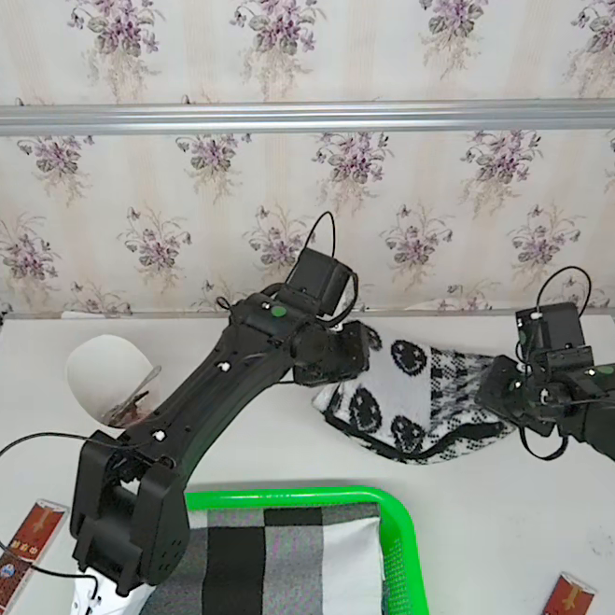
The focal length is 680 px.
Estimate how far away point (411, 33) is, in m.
0.91
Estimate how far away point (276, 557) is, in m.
0.88
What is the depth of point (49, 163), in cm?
104.7
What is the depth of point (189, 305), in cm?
125.3
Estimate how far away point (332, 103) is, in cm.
98.2
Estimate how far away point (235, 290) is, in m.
1.24
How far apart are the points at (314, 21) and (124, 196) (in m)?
0.40
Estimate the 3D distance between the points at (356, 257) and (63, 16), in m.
0.57
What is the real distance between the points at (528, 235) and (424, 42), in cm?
39.3
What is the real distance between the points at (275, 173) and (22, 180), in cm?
39.2
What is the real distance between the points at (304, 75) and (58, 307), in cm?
60.9
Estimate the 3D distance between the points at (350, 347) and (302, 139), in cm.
37.5
